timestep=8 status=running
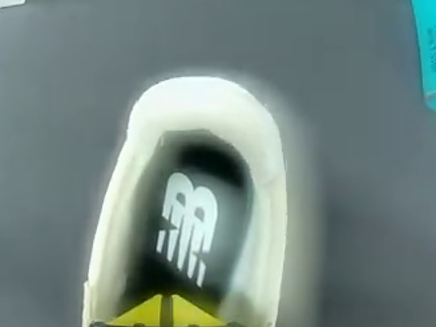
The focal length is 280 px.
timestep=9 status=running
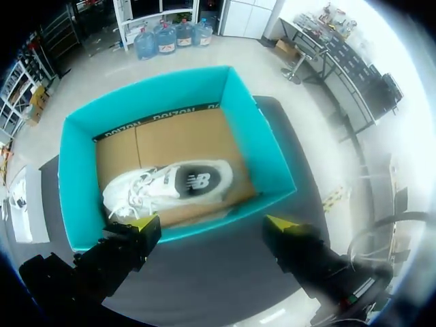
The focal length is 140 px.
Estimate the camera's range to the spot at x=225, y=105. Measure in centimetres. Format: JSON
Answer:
{"result_cm": 36}
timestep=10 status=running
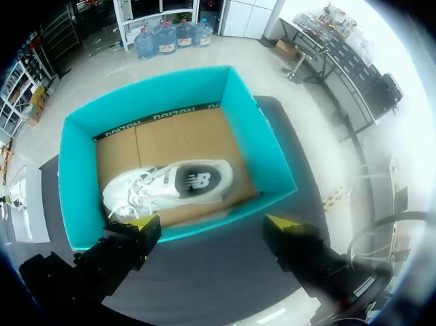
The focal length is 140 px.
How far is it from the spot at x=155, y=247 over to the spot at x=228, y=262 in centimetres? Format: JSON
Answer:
{"result_cm": 18}
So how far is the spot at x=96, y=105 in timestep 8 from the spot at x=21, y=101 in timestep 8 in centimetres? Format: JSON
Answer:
{"result_cm": 7}
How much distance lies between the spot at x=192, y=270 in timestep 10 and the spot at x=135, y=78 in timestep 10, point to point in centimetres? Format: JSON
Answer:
{"result_cm": 191}
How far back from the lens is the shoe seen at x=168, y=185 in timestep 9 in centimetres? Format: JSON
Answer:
{"result_cm": 21}
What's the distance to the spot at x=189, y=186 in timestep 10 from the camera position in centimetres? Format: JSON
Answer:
{"result_cm": 29}
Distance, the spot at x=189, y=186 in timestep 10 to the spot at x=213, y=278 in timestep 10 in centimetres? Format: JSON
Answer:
{"result_cm": 25}
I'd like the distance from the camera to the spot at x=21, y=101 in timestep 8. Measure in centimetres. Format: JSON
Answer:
{"result_cm": 18}
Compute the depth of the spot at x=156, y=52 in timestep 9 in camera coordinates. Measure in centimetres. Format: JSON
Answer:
{"result_cm": 146}
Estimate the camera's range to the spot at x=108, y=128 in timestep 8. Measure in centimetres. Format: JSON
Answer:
{"result_cm": 19}
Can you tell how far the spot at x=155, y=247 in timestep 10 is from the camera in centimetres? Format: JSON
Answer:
{"result_cm": 28}
